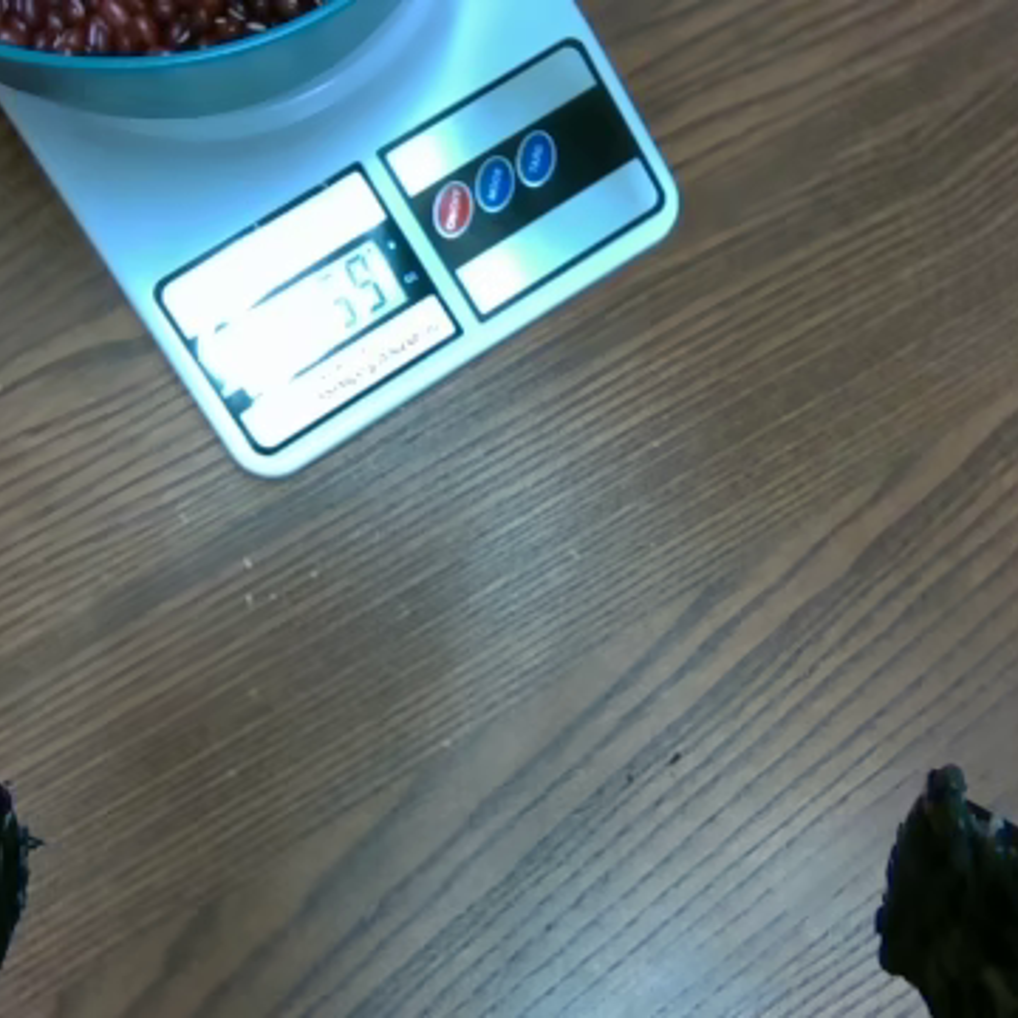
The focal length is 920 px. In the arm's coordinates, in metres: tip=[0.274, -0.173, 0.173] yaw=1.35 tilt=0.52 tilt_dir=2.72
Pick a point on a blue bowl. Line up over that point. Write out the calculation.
Blue bowl: pixel (202, 83)
Where the gripper would land: (401, 652)
Offset right in the image ≈ -0.049 m
Offset up in the image ≈ 0.135 m
Image right, in the arm's axes = (cos(yaw), sin(yaw)) = (cos(1.35), sin(1.35)) = (0.219, 0.976)
Image up, in the arm's axes = (-sin(yaw), cos(yaw)) = (-0.976, 0.219)
Move = offset right · image right + offset up · image up = -0.049 · (0.219, 0.976) + 0.135 · (-0.976, 0.219) = (-0.142, -0.018) m
Target = tip + move = (0.274, -0.173) + (-0.142, -0.018) = (0.132, -0.191) m
Distance to move = √((-0.142)² + (-0.018)²) = 0.143 m
Lined up before moving (within 0.02 m)? 0.143 ≥ 0.02, so no
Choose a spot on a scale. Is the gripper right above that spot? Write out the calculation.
Scale: pixel (340, 230)
Where the gripper would land: (401, 652)
Offset right in the image ≈ -0.020 m
Offset up in the image ≈ 0.121 m
Image right, in the arm's axes = (cos(yaw), sin(yaw)) = (cos(1.35), sin(1.35)) = (0.219, 0.976)
Image up, in the arm's axes = (-sin(yaw), cos(yaw)) = (-0.976, 0.219)
Move = offset right · image right + offset up · image up = -0.020 · (0.219, 0.976) + 0.121 · (-0.976, 0.219) = (-0.122, 0.007) m
Target = tip + move = (0.274, -0.173) + (-0.122, 0.007) = (0.152, -0.166) m
Distance to move = √((-0.122)² + 0.007²) = 0.122 m
Lined up (within 0.02 m)? 0.122 ≥ 0.02, so no
